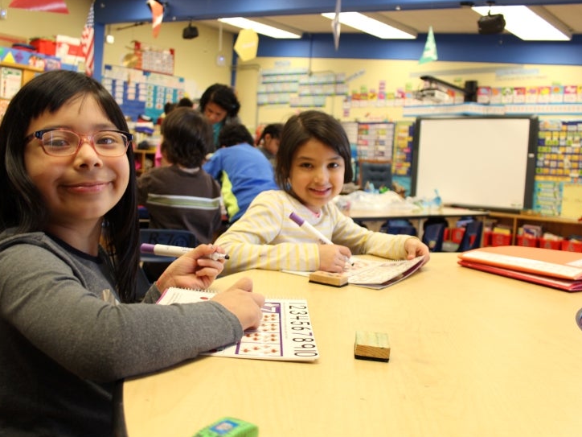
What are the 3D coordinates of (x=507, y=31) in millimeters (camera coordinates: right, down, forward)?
(2644, -2278, 7241)

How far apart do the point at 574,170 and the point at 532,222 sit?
0.78m

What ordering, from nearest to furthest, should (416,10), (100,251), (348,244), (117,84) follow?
1. (100,251)
2. (348,244)
3. (416,10)
4. (117,84)

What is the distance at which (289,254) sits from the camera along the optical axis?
1470 mm

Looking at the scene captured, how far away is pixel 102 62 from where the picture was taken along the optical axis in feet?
25.8

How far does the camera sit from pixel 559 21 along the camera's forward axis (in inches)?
252

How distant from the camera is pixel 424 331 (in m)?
1.01

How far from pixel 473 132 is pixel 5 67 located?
5.74 m

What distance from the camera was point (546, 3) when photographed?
4989 mm

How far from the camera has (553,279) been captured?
1.48 metres

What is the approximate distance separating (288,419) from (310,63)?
28.8 ft

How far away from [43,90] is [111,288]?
1.15 feet

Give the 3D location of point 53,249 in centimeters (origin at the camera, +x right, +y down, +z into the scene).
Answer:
(-34, 4, 83)

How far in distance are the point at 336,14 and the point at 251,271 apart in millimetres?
3392

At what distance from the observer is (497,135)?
747cm

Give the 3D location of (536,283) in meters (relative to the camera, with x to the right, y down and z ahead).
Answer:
(0.61, 0.16, 1.49)

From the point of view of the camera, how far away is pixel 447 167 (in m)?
7.86

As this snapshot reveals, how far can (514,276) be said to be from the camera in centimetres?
154

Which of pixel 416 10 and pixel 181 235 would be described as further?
pixel 416 10

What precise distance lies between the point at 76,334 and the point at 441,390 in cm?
45

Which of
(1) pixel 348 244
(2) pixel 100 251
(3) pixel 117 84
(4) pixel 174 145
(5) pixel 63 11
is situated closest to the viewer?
(2) pixel 100 251

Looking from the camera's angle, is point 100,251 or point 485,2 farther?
point 485,2
